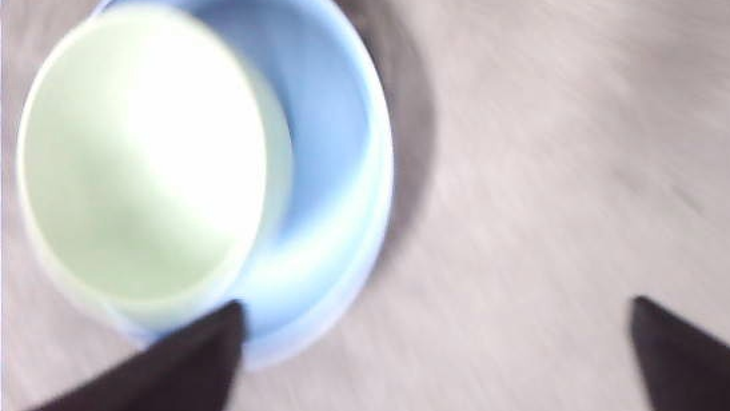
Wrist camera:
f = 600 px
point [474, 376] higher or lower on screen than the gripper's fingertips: lower
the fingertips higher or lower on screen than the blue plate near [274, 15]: lower
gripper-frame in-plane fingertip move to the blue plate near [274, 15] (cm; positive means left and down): 7.9, -3.8
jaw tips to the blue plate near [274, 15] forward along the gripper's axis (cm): 19.2
